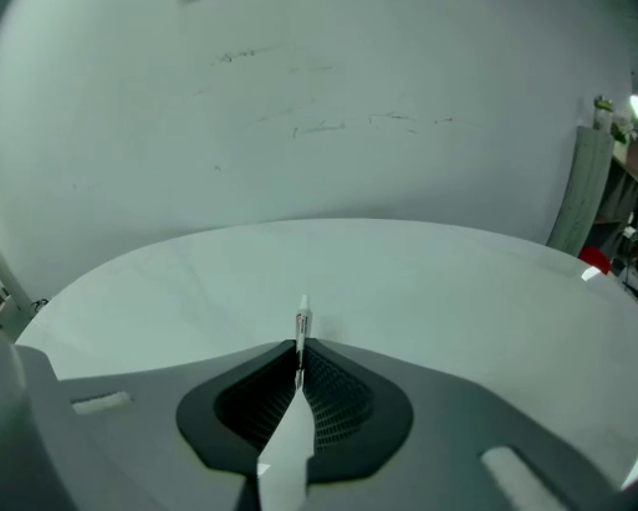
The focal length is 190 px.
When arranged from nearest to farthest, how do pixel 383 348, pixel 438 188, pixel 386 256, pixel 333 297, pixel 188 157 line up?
1. pixel 383 348
2. pixel 333 297
3. pixel 386 256
4. pixel 188 157
5. pixel 438 188

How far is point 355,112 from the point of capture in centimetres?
26.6

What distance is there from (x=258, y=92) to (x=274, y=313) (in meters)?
0.34

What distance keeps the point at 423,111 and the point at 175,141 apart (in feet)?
1.50

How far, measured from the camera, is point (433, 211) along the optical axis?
37.3cm

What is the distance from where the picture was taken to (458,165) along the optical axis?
0.32 metres

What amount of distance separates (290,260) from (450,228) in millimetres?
294

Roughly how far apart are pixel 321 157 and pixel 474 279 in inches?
11.73

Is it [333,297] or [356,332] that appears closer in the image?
[356,332]

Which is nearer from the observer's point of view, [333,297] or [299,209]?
[333,297]

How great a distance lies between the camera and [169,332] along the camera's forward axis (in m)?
0.17

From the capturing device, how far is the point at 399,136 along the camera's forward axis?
0.946ft

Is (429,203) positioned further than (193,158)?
Yes

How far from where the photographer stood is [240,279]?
0.24m

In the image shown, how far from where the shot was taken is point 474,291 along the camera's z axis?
185 mm

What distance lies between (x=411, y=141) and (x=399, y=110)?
2.32 inches

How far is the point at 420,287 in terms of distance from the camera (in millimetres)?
202

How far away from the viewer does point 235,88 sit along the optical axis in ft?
0.75

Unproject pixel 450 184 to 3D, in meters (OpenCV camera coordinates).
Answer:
(0.278, -0.146, 0.339)

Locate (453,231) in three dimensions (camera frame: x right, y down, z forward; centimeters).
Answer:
(23.9, -4.1, 29.7)

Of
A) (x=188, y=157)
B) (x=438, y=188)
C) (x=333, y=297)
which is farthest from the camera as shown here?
(x=438, y=188)

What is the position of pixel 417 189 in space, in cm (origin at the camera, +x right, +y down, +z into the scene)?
(19.9, -13.1, 34.6)

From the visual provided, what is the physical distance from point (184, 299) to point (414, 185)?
1.429ft
